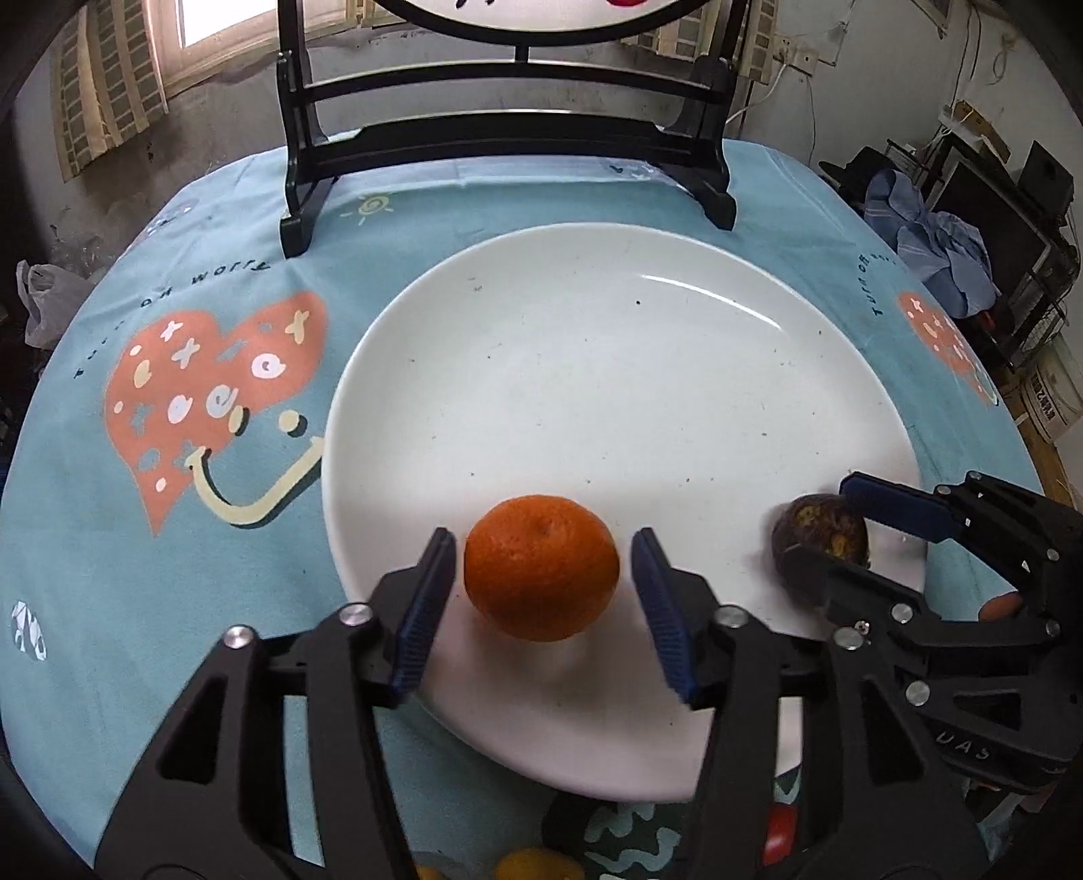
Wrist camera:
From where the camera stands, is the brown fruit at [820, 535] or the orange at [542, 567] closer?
The orange is closer to the camera.
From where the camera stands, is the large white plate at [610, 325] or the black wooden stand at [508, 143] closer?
The large white plate is closer to the camera.
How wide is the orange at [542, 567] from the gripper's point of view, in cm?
4.2 cm or so.
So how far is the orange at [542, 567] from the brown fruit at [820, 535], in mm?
Roughly 103 mm in a straight line.
